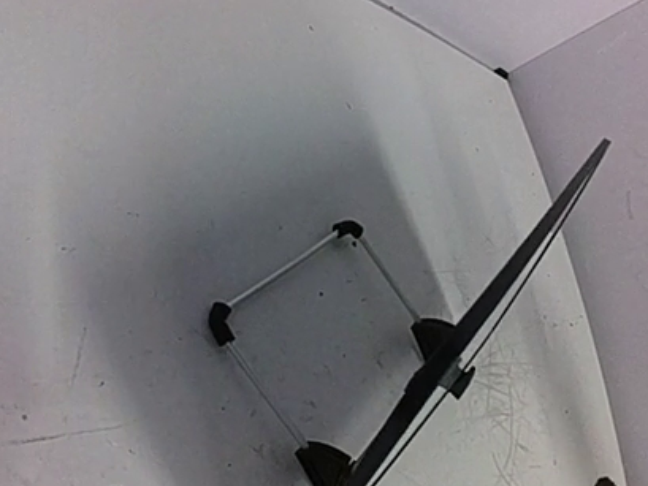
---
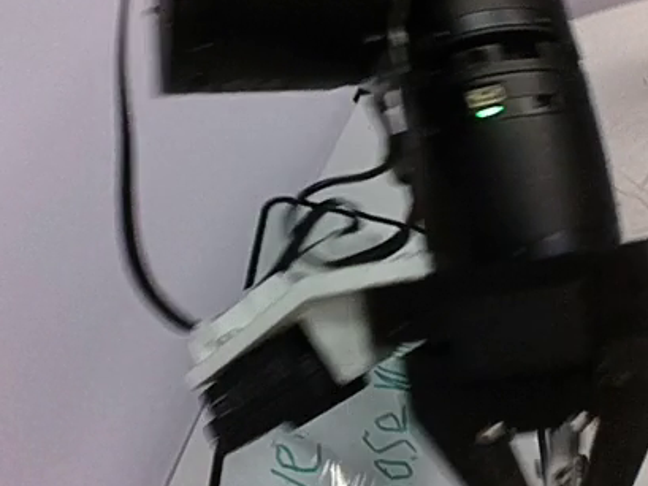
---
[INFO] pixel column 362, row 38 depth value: 4.4 in
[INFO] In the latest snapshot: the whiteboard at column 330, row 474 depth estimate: 11.0 in
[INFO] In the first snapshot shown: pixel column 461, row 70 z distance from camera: 28.4 in
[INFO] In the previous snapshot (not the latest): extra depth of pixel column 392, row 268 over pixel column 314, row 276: 2.5 in
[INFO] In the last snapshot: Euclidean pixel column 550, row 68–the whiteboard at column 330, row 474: 9.5 in
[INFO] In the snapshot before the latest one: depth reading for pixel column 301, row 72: 18.4 in
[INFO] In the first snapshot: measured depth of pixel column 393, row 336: 16.6 in
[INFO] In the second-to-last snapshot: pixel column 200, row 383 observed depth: 11.6 in
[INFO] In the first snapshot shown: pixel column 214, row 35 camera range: 16.0 in
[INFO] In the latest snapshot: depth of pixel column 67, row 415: 25.2 in
